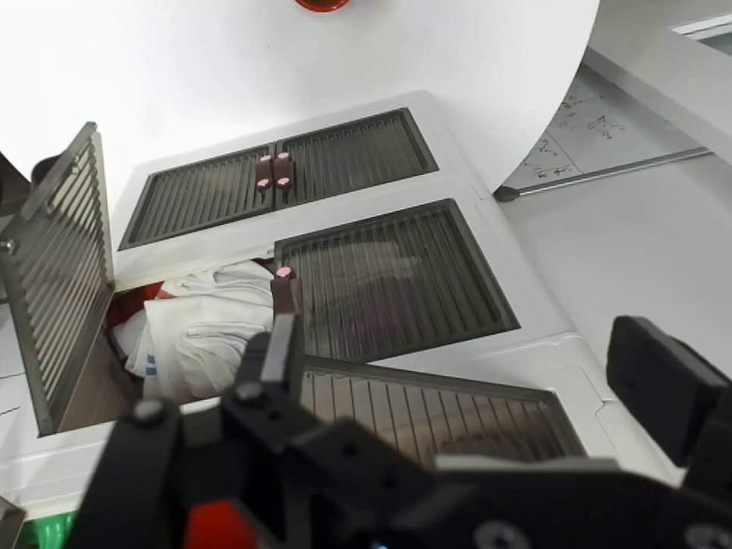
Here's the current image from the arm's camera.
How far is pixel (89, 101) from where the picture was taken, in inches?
I'd estimate 31.5in.
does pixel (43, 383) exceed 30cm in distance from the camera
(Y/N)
Y
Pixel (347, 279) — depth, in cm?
I'd say 55.1cm.
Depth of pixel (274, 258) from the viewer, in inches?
Depth: 24.1in.
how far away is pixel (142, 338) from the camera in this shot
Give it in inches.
The depth is 24.2in.
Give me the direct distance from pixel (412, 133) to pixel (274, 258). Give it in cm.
26.7cm
